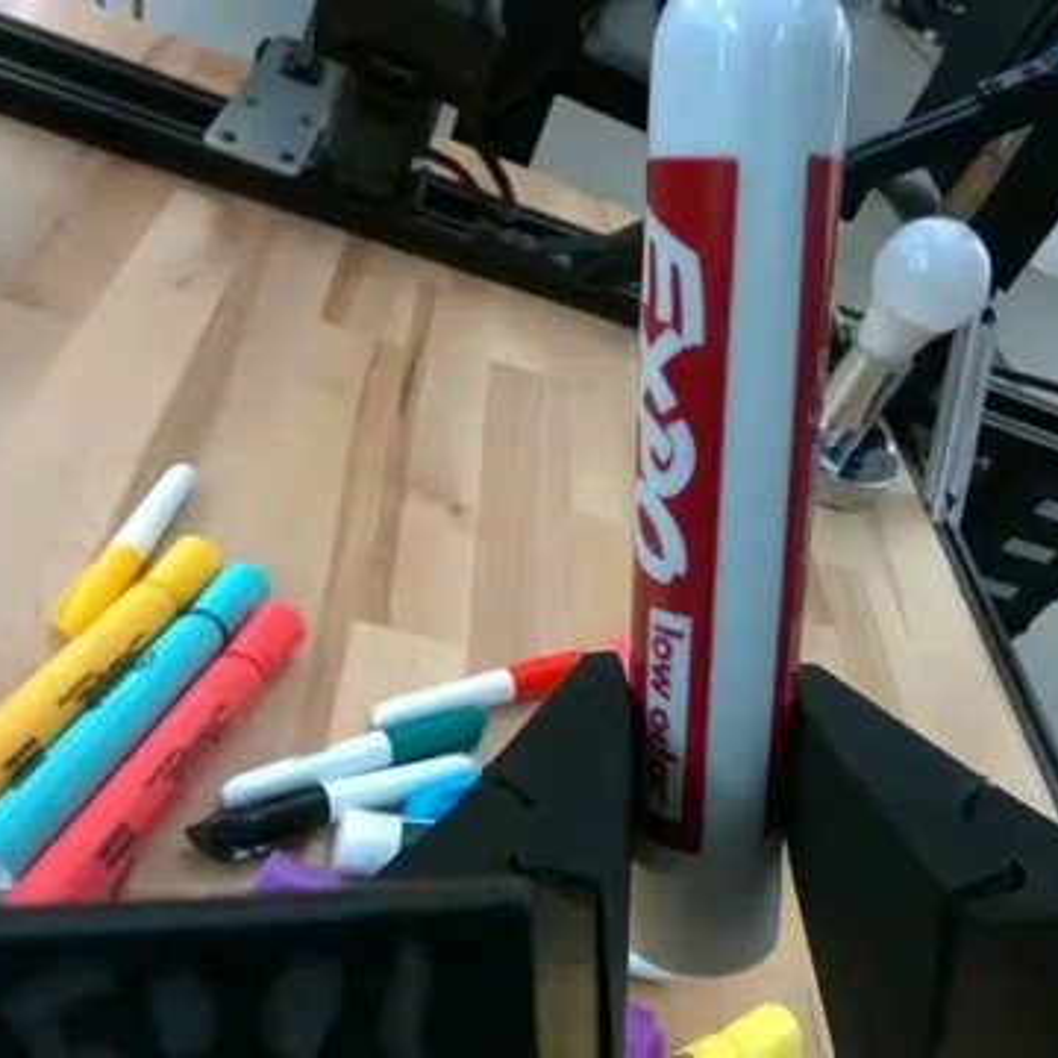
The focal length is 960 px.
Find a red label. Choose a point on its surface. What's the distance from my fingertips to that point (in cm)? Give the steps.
Where the fingertips would meet: at (719, 704), depth ≈ 11.0 cm
Red label: at (686, 559), depth ≈ 8.6 cm
Forward = object depth − fingertip depth = 8.6 − 11.0 = -2.4 cm
Right of the fingertips ≈ -0.5 cm
Down from the fingertips ≈ -1.7 cm
Straight-line distance = √(forward² + right² + down²) = √((-2.4)² + (-0.5)² + (-1.7)²) = 3.0 cm
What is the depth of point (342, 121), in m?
0.506
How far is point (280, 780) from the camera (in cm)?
27.8
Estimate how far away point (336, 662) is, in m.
0.328
